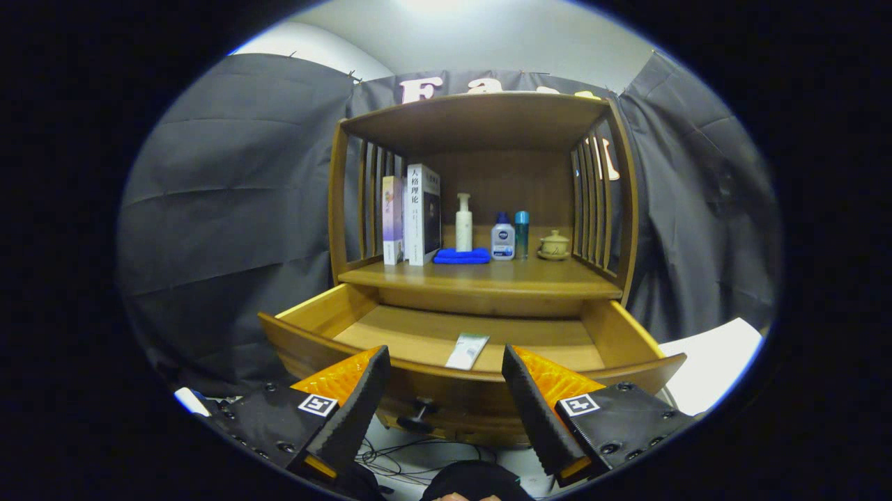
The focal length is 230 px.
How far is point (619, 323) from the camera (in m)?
0.249
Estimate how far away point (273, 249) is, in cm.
67.6
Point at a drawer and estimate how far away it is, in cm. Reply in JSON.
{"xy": [339, 324], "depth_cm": 37.5}
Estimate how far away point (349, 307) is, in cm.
40.9
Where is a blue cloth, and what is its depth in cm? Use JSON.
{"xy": [447, 256], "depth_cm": 52.2}
